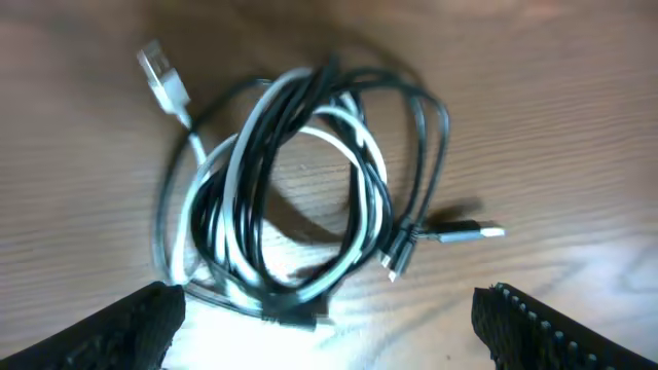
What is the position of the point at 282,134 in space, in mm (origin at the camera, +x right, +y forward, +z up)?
(-23, 153, 24)

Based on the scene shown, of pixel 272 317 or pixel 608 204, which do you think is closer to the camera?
pixel 272 317

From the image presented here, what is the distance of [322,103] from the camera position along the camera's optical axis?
167 mm

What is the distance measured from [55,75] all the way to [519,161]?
26.0cm

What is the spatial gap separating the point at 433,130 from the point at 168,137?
0.477 feet

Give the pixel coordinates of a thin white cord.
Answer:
[373,151]

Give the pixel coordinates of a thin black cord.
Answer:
(442, 130)

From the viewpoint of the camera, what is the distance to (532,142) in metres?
0.220

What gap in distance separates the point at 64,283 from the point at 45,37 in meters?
0.114

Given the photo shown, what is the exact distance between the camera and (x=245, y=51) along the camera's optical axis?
163 millimetres

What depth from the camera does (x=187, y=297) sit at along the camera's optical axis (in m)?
0.180

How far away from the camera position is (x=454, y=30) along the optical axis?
0.189m

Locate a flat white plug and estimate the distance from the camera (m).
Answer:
(165, 83), 0.156 m

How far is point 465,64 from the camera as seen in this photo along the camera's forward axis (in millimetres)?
195

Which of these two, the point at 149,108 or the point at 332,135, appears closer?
the point at 149,108

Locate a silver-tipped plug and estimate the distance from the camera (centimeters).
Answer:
(468,233), 21.6 centimeters

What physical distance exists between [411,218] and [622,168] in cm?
17.6

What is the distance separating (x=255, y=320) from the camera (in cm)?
19.4

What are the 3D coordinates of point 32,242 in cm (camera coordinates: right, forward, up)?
(-14.1, 15.6, -2.7)

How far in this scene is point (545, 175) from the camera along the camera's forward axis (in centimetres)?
22.9

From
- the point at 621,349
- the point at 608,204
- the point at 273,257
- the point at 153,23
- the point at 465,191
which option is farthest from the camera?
the point at 608,204
